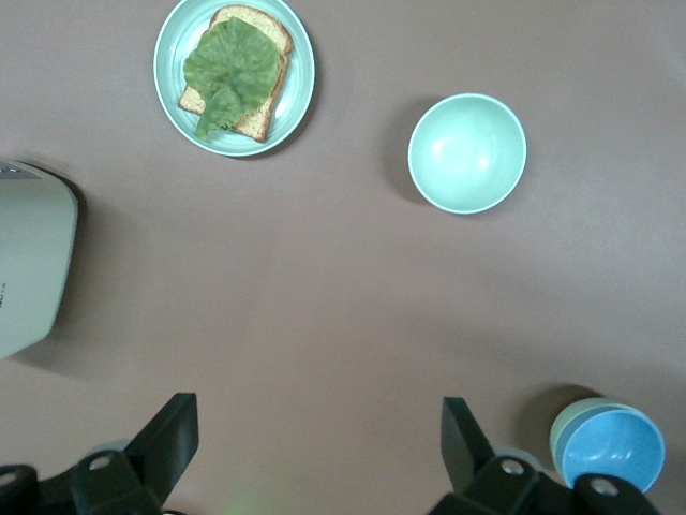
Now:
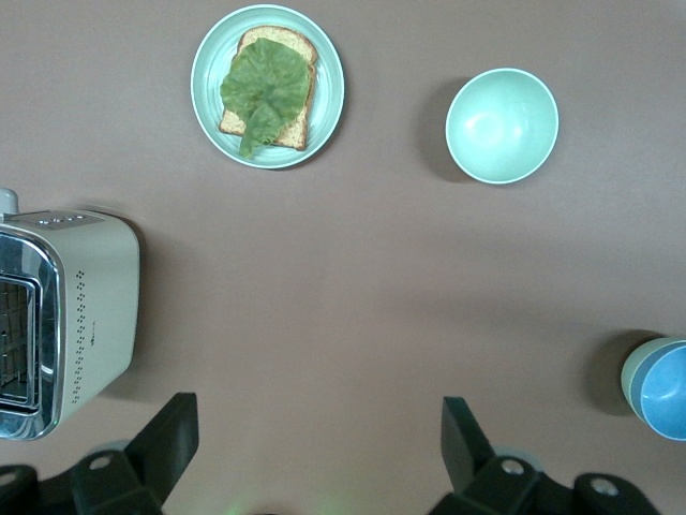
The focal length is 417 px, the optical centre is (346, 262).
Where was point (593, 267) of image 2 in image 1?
[541, 314]
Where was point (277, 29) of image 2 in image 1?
[253, 11]
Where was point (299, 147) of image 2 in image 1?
[258, 138]
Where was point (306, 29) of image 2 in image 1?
[284, 17]
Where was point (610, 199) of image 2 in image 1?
[569, 247]
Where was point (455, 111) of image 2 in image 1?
[421, 128]
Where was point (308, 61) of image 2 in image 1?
[280, 51]
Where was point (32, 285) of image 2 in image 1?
out of view
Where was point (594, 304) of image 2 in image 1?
[536, 351]
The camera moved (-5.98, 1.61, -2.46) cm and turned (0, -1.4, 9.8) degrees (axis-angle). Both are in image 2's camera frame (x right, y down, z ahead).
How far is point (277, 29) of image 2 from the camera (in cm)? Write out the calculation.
Match in image 1: (253, 11)
Lens distortion: small
Corrected for the turn = (253, 11) rotated by (0, 1.4, -9.8) degrees = (223, 31)
Shift in x = 223 - 277 = -54 px
Pixels from centre = 223 - 346 = -123 px
Depth = (focal length · move right - pixels from centre · move ahead) / shift = (417 · (-5.98) - (-123) · (-2.46)) / (-54) = (-2493.66 - 302.58) / (-54) = -2796.24 / (-54) = 51.8 cm
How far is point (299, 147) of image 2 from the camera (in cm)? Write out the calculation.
Match in image 1: (258, 138)
Lens distortion: small
Corrected for the turn = (258, 138) rotated by (0, 1.4, -9.8) degrees = (249, 155)
Shift in x = 249 - 299 = -50 px
Pixels from centre = 249 - 346 = -97 px
Depth = (focal length · move right - pixels from centre · move ahead) / shift = (417 · (-5.98) - (-97) · (-2.46)) / (-50) = (-2493.66 - 238.62) / (-50) = -2732.28 / (-50) = 54.6 cm
